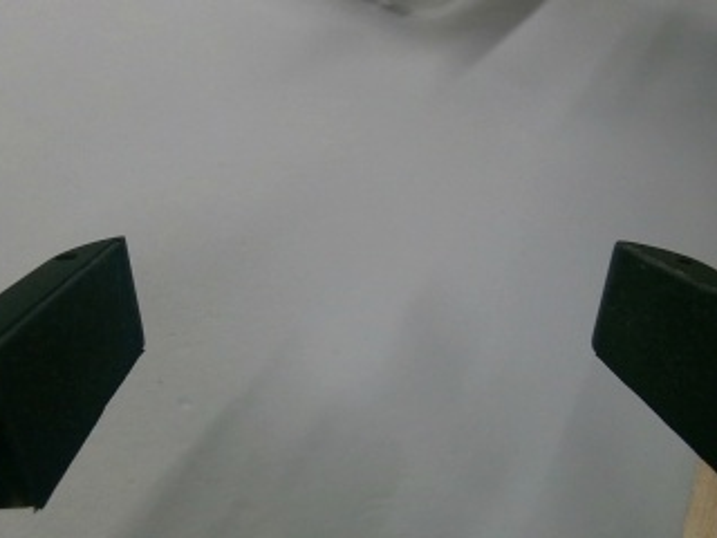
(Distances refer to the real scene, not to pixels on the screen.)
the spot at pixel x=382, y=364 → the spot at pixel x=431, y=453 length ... 2.8 cm
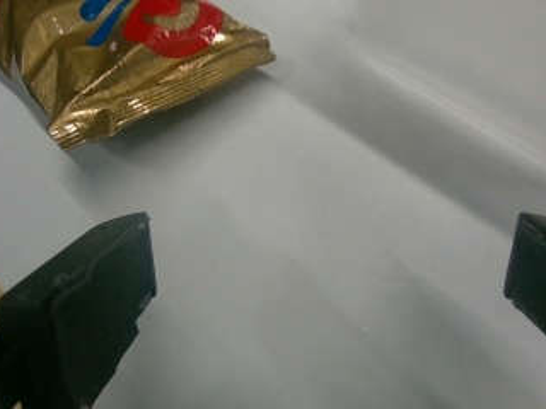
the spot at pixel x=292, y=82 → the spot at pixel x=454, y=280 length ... 11.3 cm
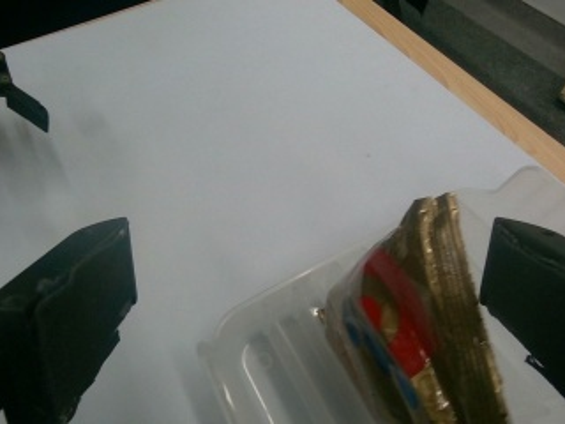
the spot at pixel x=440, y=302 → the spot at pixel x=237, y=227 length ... 23.6 cm
